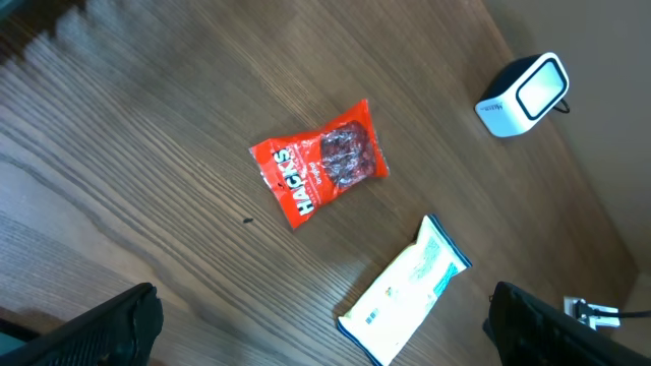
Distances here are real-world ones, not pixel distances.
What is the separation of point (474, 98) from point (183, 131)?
46.7 centimetres

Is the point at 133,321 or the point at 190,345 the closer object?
the point at 133,321

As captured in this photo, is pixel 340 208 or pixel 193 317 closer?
pixel 193 317

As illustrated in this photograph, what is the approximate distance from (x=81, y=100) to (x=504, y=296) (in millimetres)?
393

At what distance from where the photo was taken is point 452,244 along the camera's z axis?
0.553 metres

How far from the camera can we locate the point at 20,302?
31.9 centimetres

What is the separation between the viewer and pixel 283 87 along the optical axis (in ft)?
1.365

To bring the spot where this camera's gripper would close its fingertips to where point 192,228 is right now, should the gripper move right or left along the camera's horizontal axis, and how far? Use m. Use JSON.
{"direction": "left", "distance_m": 0.155}

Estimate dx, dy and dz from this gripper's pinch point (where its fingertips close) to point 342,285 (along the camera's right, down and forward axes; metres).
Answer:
(0.023, 0.114, 0.386)

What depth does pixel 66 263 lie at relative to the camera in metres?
0.332

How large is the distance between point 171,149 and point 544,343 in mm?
374

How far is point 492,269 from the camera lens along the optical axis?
62.8 centimetres

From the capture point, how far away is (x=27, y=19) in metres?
0.303

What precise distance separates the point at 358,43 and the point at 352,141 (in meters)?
0.146

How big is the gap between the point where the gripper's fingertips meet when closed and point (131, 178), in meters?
0.332

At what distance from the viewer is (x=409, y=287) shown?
51.4cm

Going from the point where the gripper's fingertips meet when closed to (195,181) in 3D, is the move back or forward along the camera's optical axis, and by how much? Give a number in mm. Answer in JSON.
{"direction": "forward", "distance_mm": 284}

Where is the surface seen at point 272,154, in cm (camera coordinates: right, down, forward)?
(-6.7, -3.6, 40.3)

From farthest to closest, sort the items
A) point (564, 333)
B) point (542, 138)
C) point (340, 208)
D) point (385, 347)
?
1. point (542, 138)
2. point (385, 347)
3. point (340, 208)
4. point (564, 333)

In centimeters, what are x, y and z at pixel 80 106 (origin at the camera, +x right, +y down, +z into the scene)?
(-24.5, -7.8, 32.6)

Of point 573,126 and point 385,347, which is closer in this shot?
point 385,347

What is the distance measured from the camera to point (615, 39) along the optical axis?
496 millimetres

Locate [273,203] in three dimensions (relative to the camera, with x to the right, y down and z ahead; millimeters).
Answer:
(-69, 25, 423)

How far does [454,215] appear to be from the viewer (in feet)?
1.867

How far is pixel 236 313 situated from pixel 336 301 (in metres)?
0.142

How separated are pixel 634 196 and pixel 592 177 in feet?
0.289

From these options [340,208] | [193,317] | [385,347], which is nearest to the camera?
[193,317]
